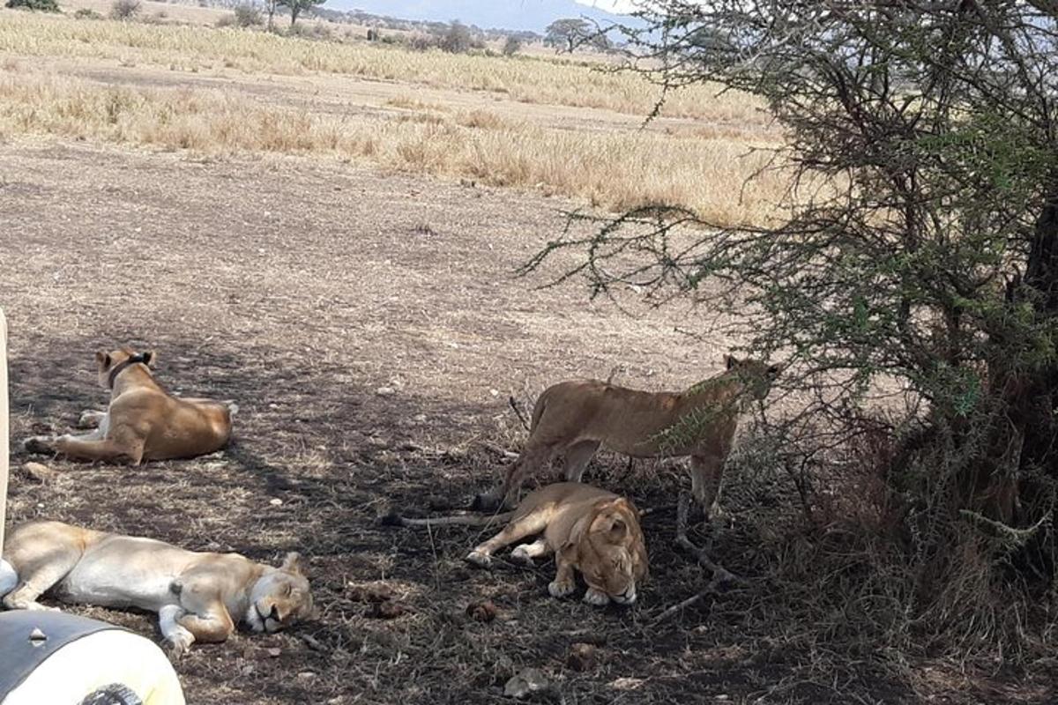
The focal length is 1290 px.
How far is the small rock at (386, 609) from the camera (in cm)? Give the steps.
Opposite edges: (366, 610), (406, 610)
True span ~ 14.7 cm
Span in the image = 406 - 366 = 40 px
Distance from the camera = focal length * true span / span in the image = 1290 * 14.7 / 40 = 474.1 cm
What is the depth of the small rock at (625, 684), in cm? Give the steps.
Opposite edges: (607, 684), (644, 682)
True span ~ 12.7 cm
Span in the image = sqrt((644 - 607)**2 + (684 - 682)**2) = 37 px
Distance from the camera = focal length * true span / span in the image = 1290 * 12.7 / 37 = 442.8 cm
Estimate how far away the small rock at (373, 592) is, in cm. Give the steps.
Opposite edges: (347, 592), (394, 592)
True span ~ 18.0 cm
Span in the image = 394 - 347 = 47 px
Distance from the camera = focal length * true span / span in the image = 1290 * 18.0 / 47 = 494.0 cm
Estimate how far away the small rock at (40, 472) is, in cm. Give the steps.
Opposite edges: (20, 466), (55, 476)
True span ~ 16.9 cm
Span in the image = sqrt((55 - 20)**2 + (476 - 466)**2) = 36 px
Distance from the camera = focal length * true span / span in the image = 1290 * 16.9 / 36 = 605.6 cm
